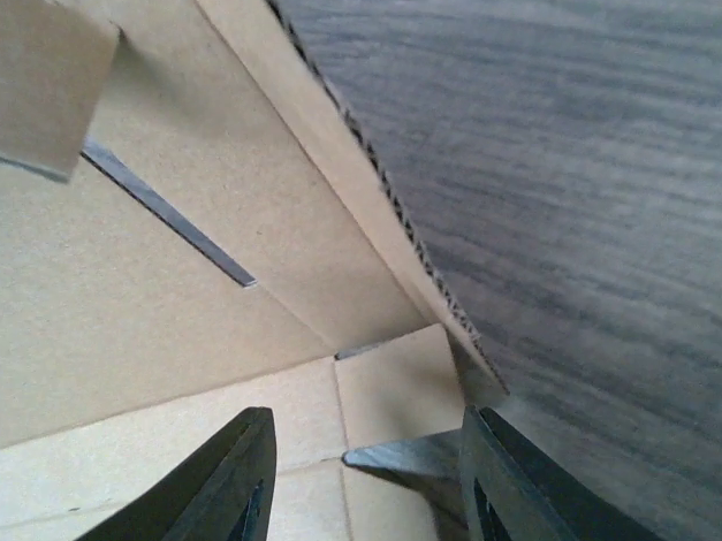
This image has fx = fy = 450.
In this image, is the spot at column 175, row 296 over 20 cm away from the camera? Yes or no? no
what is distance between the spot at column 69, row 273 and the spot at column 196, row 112 5.7 cm
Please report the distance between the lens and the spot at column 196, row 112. 6.9 cm
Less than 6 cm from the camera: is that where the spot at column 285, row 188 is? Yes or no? no
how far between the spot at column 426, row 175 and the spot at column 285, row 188 7.0 cm
